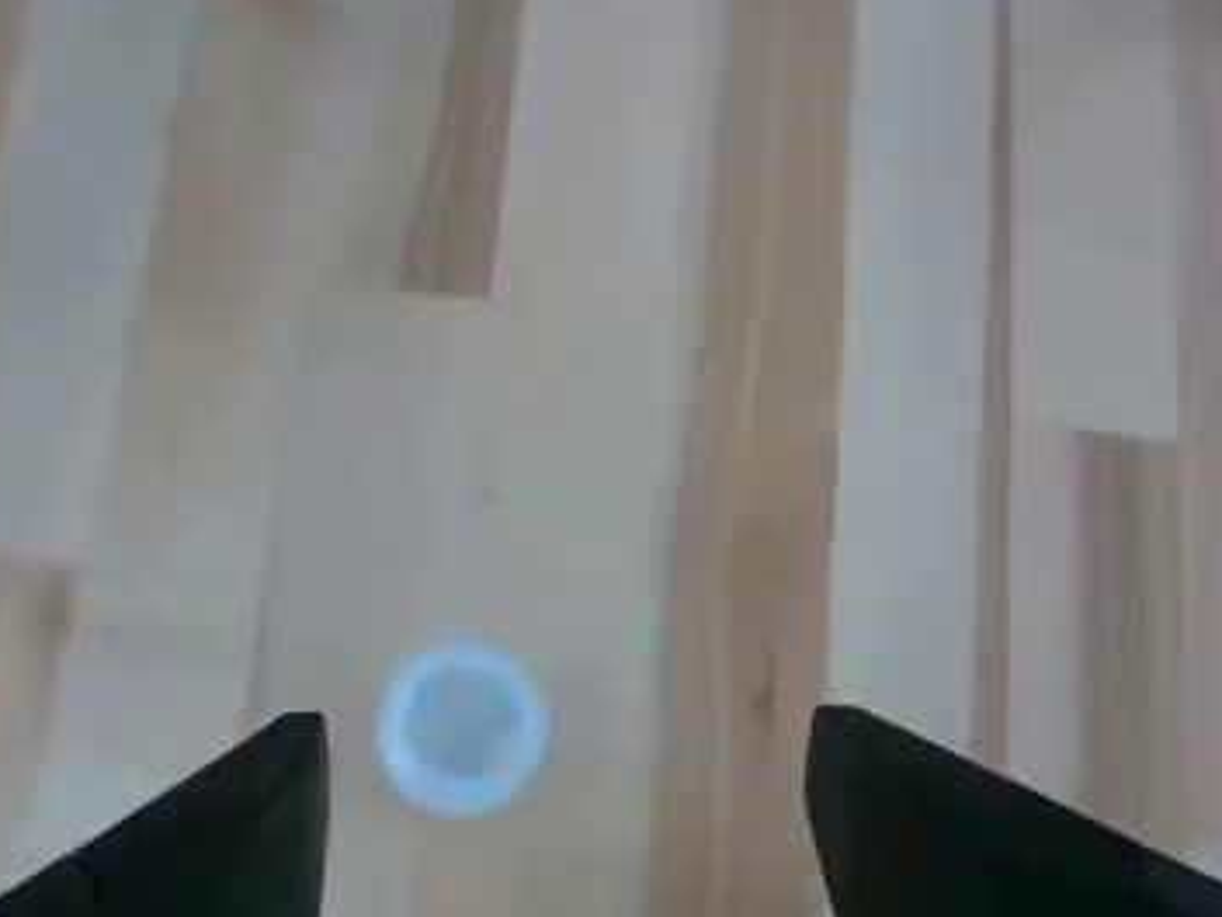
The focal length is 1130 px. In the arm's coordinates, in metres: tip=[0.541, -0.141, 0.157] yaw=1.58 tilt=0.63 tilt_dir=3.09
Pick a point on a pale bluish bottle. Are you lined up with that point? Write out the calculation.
Pale bluish bottle: pixel (463, 727)
Where the gripper would land if lowered straight down: (483, 836)
Offset right in the image ≈ -0.007 m
Offset up in the image ≈ 0.016 m
Image right, in the arm's axes = (cos(yaw), sin(yaw)) = (cos(1.58), sin(1.58)) = (-0.009, 1.000)
Image up, in the arm's axes = (-sin(yaw), cos(yaw)) = (-1.000, -0.009)
Move = offset right * image right + offset up * image up = -0.007 * (-0.009, 1.000) + 0.016 * (-1.000, -0.009) = (-0.016, -0.007) m
New position = tip + move = (0.541, -0.141) + (-0.016, -0.007) = (0.525, -0.148) m
Length of the move = sqrt((-0.016)^2 + (-0.007)^2) = 0.017 m
Lined up (within 0.02 m)? 0.017 < 0.02, so yes
